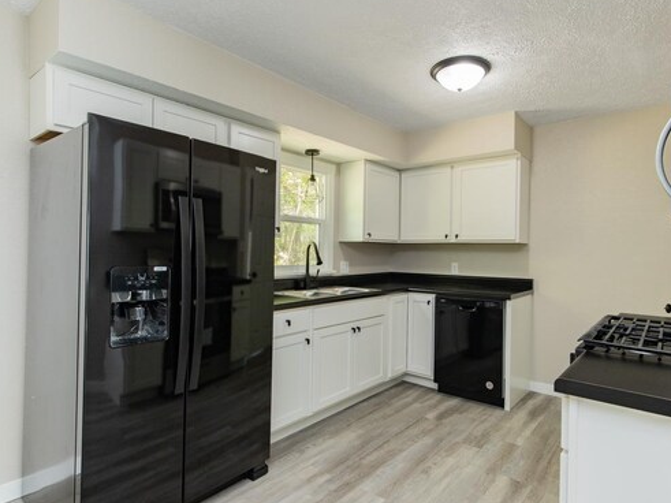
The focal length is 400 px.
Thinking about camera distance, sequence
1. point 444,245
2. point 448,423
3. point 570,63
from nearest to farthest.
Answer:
1. point 570,63
2. point 448,423
3. point 444,245

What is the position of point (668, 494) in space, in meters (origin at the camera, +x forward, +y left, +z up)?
(0.86, -0.78, -0.56)

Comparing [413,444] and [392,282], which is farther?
[392,282]

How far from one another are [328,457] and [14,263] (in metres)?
2.01

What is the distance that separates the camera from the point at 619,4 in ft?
5.82

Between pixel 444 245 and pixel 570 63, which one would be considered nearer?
pixel 570 63

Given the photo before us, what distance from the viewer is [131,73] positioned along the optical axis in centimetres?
207

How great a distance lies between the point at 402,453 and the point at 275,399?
0.87 meters

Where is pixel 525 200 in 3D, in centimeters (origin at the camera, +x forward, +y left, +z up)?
(349, -173, 47)

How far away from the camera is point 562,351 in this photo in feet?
11.1

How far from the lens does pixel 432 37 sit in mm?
2165

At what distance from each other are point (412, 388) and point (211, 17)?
324cm

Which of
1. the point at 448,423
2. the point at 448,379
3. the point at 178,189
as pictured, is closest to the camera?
the point at 178,189

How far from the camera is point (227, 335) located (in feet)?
6.83

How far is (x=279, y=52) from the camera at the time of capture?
243cm

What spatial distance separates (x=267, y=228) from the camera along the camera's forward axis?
2.29 metres

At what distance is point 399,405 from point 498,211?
6.22 ft

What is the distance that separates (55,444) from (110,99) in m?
1.63

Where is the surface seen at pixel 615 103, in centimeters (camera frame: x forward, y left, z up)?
(290, -217, 115)

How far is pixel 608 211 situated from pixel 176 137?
3.26m

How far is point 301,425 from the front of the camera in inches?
113

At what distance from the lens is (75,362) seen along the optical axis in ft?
5.63
